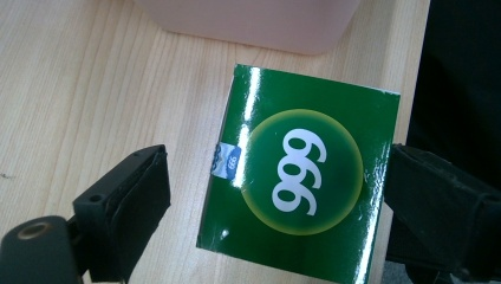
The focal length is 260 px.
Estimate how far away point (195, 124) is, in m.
0.196
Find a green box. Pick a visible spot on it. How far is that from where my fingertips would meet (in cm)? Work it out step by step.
Where the fingertips would meet: pixel (272, 159), depth ≈ 11.4 cm
Green box: pixel (294, 198), depth ≈ 11.1 cm
Forward = object depth − fingertip depth = 11.1 − 11.4 = -0.3 cm
Right of the fingertips ≈ 1.0 cm
Down from the fingertips ≈ 1.7 cm
Distance = √(forward² + right² + down²) = √((-0.3)² + 1.0² + 1.7²) = 2.0 cm
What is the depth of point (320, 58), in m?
0.192
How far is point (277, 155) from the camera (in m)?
0.113
